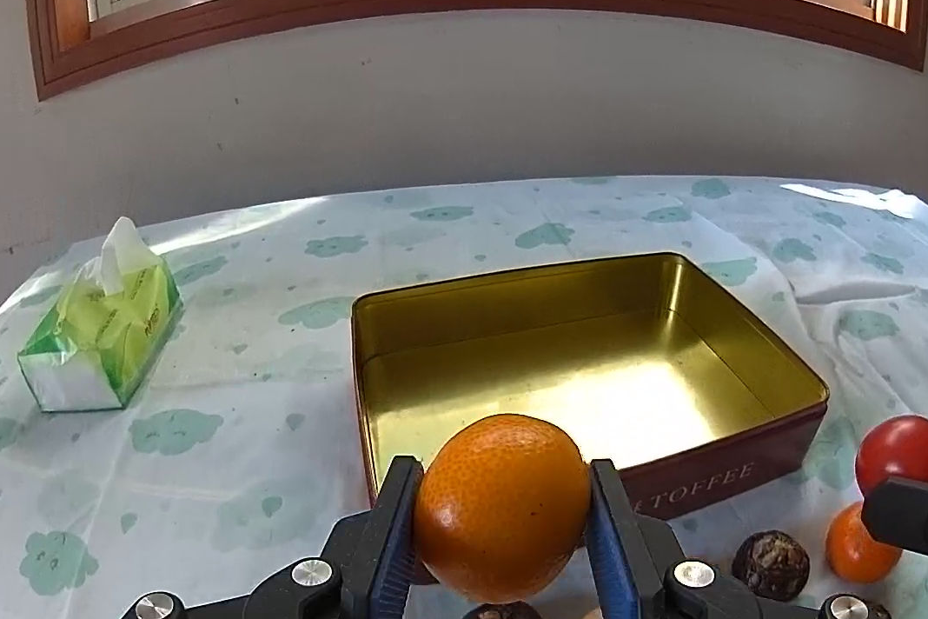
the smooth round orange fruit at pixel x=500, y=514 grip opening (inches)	1.3
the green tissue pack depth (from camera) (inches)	11.3
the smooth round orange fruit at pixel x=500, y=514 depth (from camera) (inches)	3.7
